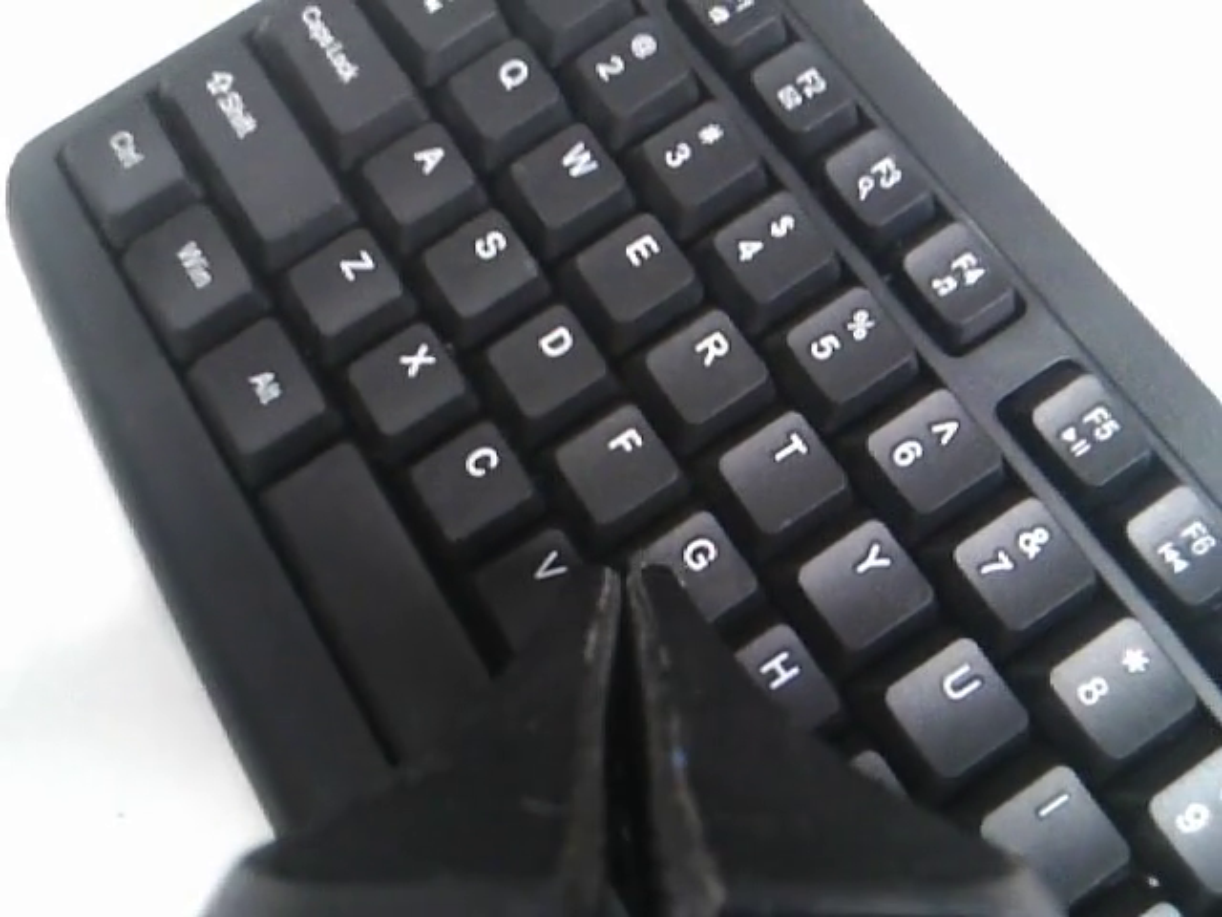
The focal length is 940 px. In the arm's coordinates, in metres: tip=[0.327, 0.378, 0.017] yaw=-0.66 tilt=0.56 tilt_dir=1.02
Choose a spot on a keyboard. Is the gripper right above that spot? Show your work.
Keyboard: at (556, 344)
Spot straight below the gripper: (623, 679)
Gap right in the picture ~ -0.011 m
Gap up in the picture ~ 0.048 m
Picture right, in the arm's axes = (cos(yaw), sin(yaw)) = (cos(-0.66), sin(-0.66)) = (0.790, -0.613)
Picture up, in the arm's axes = (-sin(yaw), cos(yaw)) = (0.613, 0.790)
Move = gap right * picture right + gap up * picture up = -0.011 * (0.790, -0.613) + 0.048 * (0.613, 0.790) = (0.021, 0.045) m
New position = tip + move = (0.327, 0.378) + (0.021, 0.045) = (0.348, 0.423) m
Length of the move = sqrt(0.021**2 + 0.045**2) = 0.050 m
Lined up (within 0.02 m)? 0.050 >= 0.02, so no
